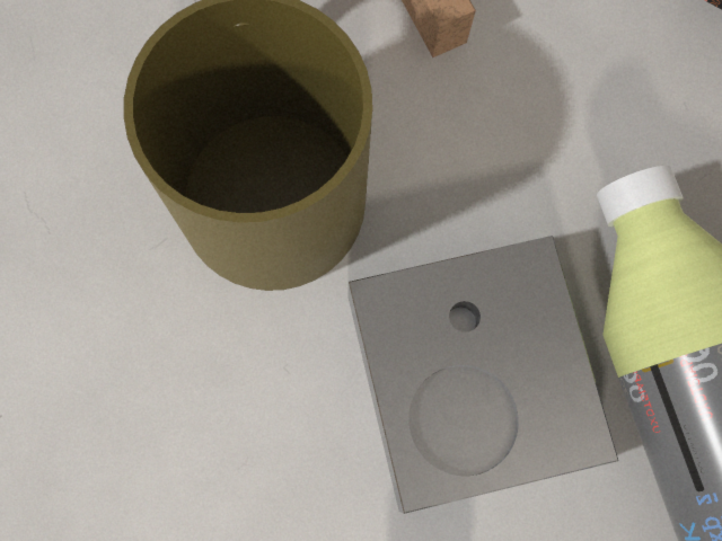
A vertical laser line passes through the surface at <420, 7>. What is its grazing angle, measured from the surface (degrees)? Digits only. 0
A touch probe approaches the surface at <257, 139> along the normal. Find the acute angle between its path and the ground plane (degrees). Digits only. 90
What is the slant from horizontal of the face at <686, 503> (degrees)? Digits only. 69
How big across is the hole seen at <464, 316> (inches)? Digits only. 0.5
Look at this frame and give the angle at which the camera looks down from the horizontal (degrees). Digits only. 77
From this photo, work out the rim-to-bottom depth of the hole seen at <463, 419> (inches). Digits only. 0.2
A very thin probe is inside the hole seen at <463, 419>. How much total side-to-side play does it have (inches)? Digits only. 1.6
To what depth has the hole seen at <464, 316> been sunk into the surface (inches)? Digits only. 0.5
